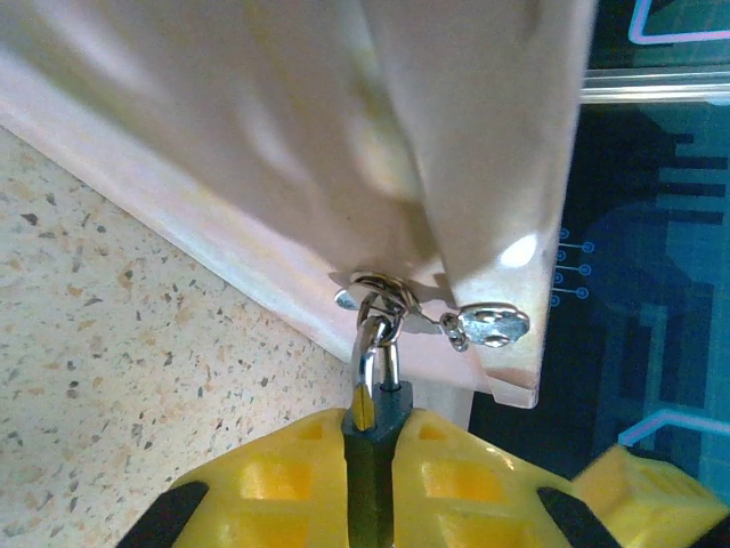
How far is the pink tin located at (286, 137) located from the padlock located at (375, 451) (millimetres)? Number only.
52
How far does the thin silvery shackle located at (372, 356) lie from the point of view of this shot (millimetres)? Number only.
82
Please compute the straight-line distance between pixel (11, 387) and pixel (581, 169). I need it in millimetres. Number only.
795
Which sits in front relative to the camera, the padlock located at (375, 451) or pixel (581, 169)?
padlock located at (375, 451)
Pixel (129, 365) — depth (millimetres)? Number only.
101
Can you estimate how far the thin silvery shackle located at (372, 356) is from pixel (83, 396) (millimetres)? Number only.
62
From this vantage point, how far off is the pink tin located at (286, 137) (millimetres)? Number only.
55
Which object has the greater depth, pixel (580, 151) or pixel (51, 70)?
pixel (580, 151)
